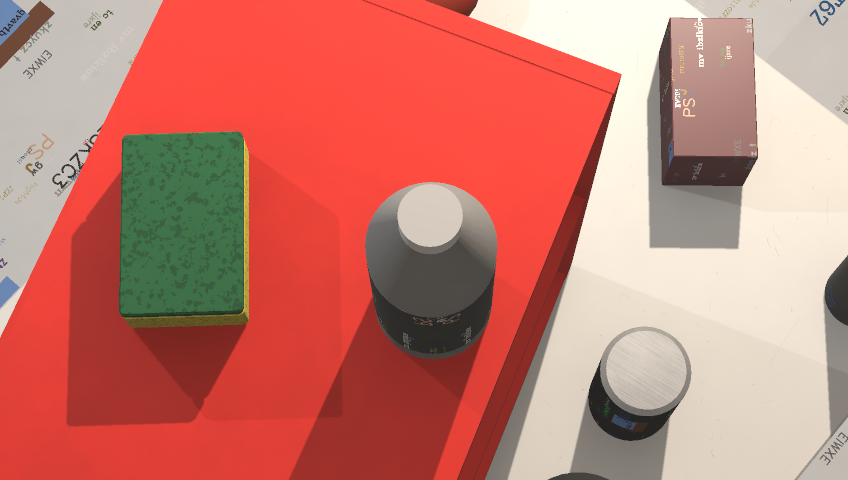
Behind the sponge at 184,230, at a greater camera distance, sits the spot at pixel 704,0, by 1.2 m.
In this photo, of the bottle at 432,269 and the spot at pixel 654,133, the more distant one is the spot at pixel 654,133.
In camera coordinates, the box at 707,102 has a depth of 1.4 m.
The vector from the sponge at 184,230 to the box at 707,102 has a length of 0.6 m.
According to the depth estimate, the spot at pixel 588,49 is 1.5 m from the camera.
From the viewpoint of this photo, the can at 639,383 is 1.3 m away.
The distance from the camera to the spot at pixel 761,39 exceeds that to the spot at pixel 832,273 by 0.8 m.
